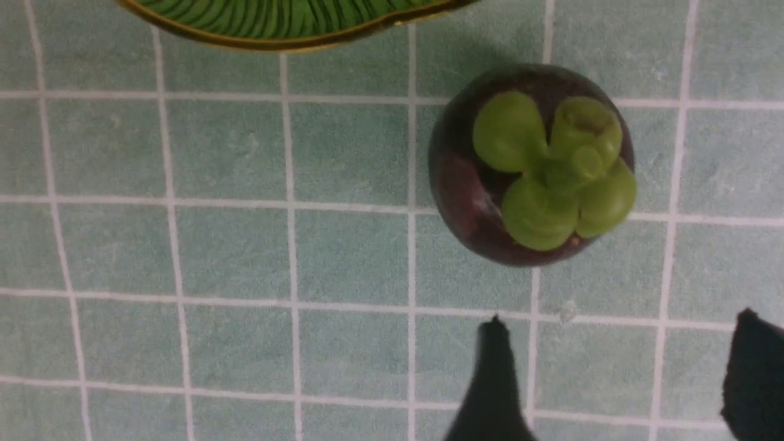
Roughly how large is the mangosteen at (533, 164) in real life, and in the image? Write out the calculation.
Actual size ≈ 6.0 cm
Endpoints: (429, 174), (632, 155)
Apparent size = √((632 - 429)² + (174 - 155)²) = 204 px
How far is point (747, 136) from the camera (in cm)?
19.6
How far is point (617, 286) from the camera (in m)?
0.211
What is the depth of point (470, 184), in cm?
16.0
